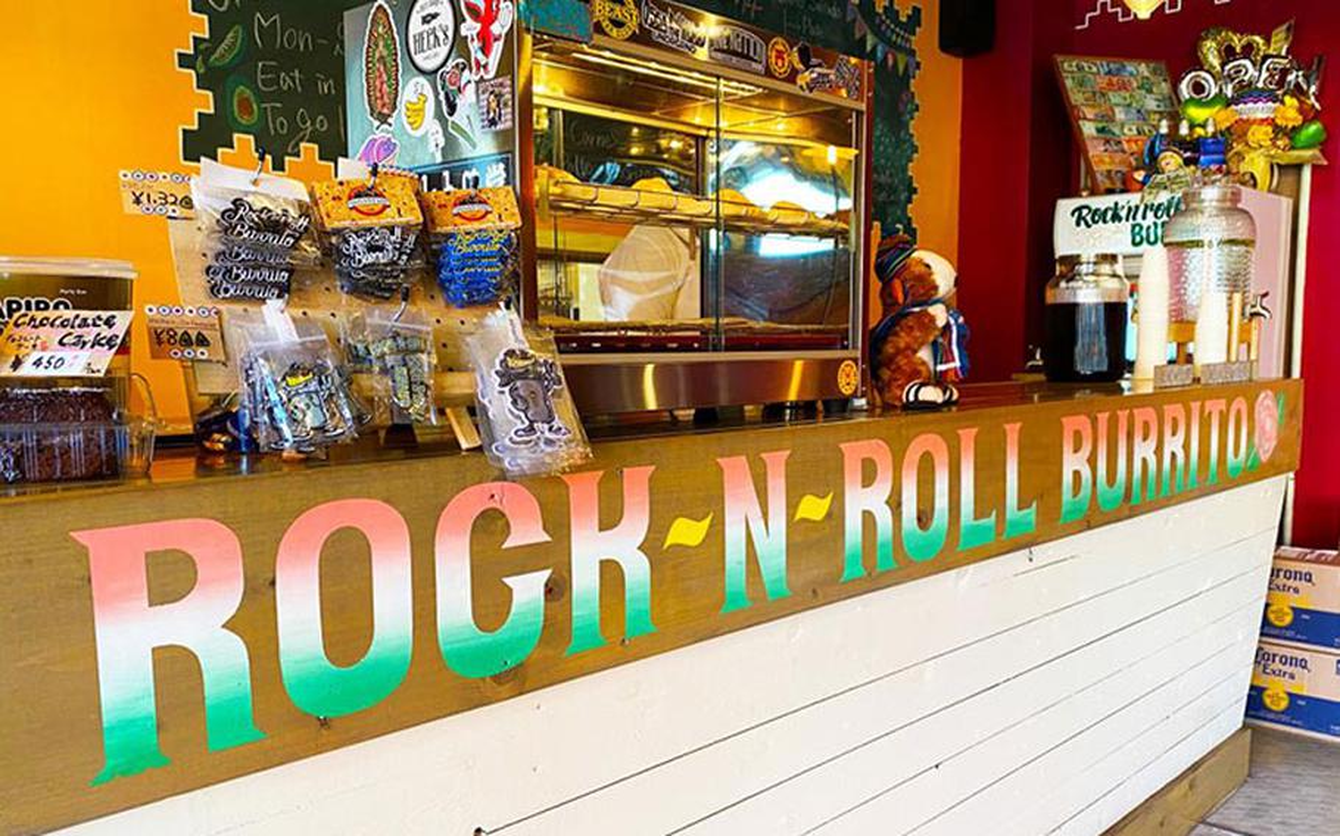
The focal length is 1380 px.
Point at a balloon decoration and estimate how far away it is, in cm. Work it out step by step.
Location: (1255, 99)
Opposite edges: (1202, 33), (1303, 161)
Span in the image = √((1303 − 1202)² + (161 − 33)²) = 163 px
True span ≈ 41.3 cm
Distance = focal length × true span / span in the image = 1380 × 41.3 / 163 = 349.7 cm
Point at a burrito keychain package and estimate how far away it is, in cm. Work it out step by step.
Location: (523, 399)
Opposite edges: (492, 312), (551, 473)
Span in the image = √((551 − 492)² + (473 − 312)²) = 171 px
True span ≈ 16.7 cm
Distance = focal length × true span / span in the image = 1380 × 16.7 / 171 = 134.8 cm
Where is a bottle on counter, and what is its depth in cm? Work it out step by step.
Location: (1087, 320)
Opposite edges: (1083, 381), (1090, 255)
Span in the image = √((1090 − 1083)² + (381 − 255)²) = 126 px
True span ≈ 25.3 cm
Distance = focal length × true span / span in the image = 1380 × 25.3 / 126 = 277.1 cm
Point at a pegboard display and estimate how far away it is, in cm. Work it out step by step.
Location: (330, 315)
Opposite edges: (183, 298), (460, 345)
Span in the image = √((460 − 183)² + (345 − 298)²) = 281 px
True span ≈ 28.2 cm
Distance = focal length × true span / span in the image = 1380 × 28.2 / 281 = 138.5 cm
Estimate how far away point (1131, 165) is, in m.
3.670
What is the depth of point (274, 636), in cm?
120.6
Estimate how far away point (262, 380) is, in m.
1.285
